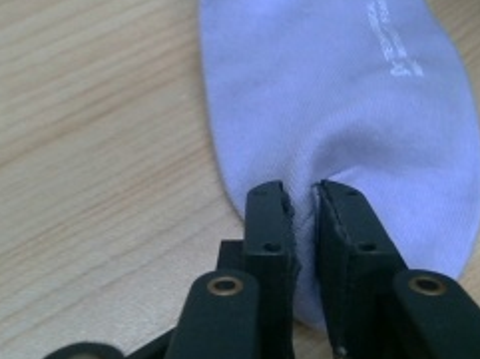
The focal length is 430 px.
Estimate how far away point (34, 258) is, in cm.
11.2
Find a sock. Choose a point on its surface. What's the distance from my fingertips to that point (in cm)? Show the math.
Where the fingertips would meet: at (296, 218), depth ≈ 11.2 cm
Sock: at (339, 102), depth ≈ 10.6 cm
Ahead = object depth − fingertip depth = 10.6 − 11.2 = -0.6 cm
Right of the fingertips ≈ 1.0 cm
Down from the fingertips ≈ -2.9 cm
Total distance = √(ahead² + right² + down²) = √((-0.6)² + 1.0² + (-2.9)²) = 3.1 cm
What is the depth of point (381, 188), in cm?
9.9
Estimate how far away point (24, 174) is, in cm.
12.2
